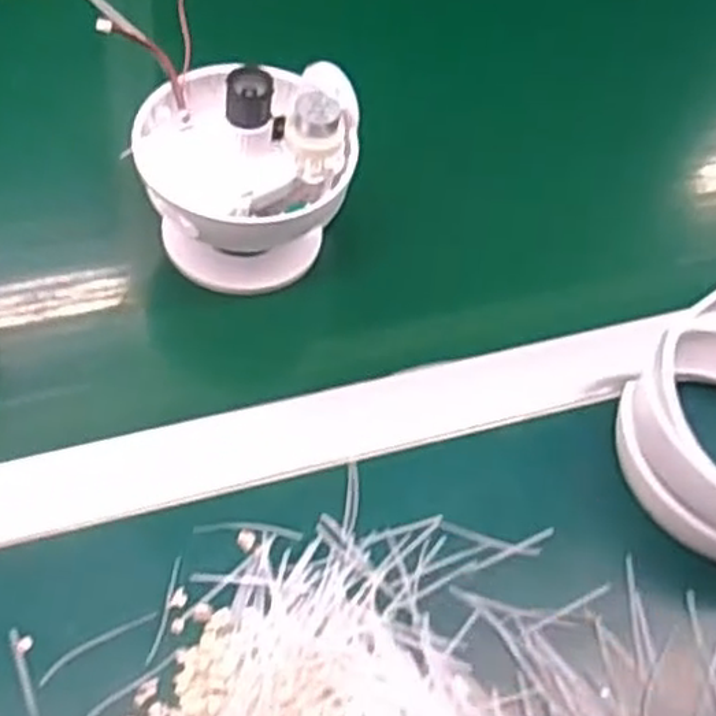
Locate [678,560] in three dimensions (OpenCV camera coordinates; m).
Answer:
(0.147, 0.093, 0.448)

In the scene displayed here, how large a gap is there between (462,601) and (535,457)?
0.086 metres

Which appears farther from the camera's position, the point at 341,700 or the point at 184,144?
the point at 184,144

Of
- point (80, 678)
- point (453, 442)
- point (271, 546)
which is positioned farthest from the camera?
point (453, 442)

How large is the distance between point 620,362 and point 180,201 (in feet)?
0.807

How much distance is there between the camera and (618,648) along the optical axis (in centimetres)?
41.8

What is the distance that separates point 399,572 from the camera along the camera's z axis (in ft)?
1.370

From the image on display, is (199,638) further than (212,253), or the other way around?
(212,253)

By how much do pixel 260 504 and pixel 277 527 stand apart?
0.014m

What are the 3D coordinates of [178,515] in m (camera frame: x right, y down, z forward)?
(-0.083, 0.072, 0.415)

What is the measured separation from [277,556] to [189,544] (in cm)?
4.0

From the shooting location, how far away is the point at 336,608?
0.402m

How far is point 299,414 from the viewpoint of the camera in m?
0.457

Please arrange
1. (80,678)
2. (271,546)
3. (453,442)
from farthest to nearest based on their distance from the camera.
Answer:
1. (453,442)
2. (271,546)
3. (80,678)

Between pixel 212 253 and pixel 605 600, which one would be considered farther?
pixel 212 253

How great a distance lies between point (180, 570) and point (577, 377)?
0.227 metres

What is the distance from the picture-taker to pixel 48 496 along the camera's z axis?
40.8cm

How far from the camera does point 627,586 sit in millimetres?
435

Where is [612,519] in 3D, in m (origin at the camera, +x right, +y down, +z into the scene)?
(0.120, 0.076, 0.453)

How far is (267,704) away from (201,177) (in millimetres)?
254

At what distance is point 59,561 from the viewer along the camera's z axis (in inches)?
15.56

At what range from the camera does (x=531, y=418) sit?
1.555 ft

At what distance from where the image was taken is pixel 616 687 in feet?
1.339
